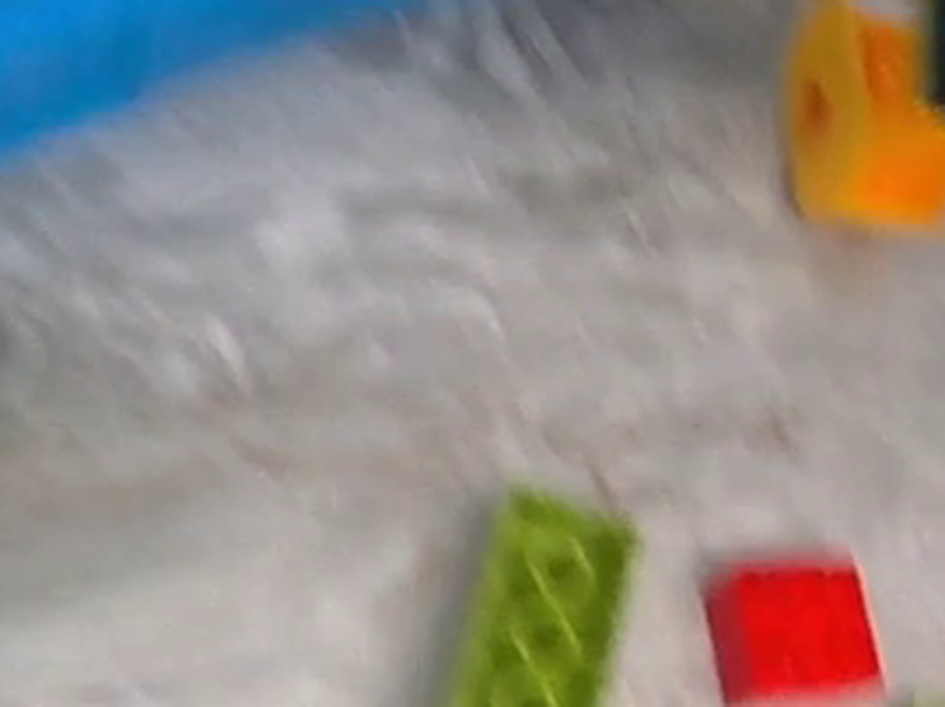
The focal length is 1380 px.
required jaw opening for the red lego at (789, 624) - 0.035 m
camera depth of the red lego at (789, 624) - 0.310 m
